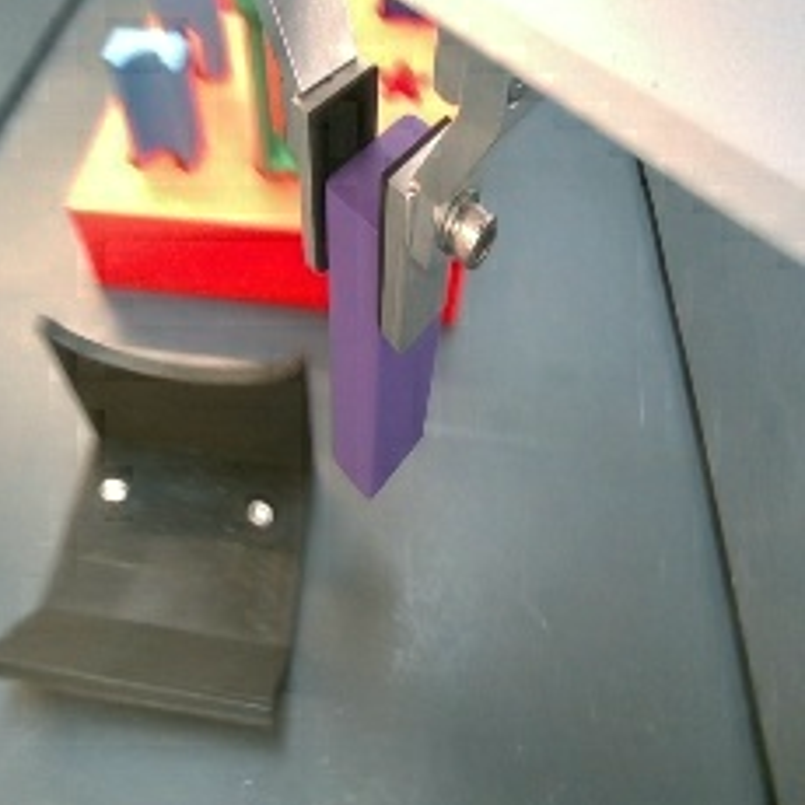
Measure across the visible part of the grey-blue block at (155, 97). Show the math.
Real size ≈ 3.8 cm
Edge pixels: (124, 102), (190, 92)
Apparent size = √((190 - 124)² + (102 - 92)²) = 67 px
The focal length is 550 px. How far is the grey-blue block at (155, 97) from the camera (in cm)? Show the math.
Depth = focal length × real size / apparent size = 550 × 3.8 / 67 = 31.2 cm
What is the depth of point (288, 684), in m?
0.24
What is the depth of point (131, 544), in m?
0.27
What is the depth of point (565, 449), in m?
0.30
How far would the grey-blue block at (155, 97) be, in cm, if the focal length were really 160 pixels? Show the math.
Depth = focal length × real size / apparent size = 160 × 3.8 / 67 = 9.1 cm
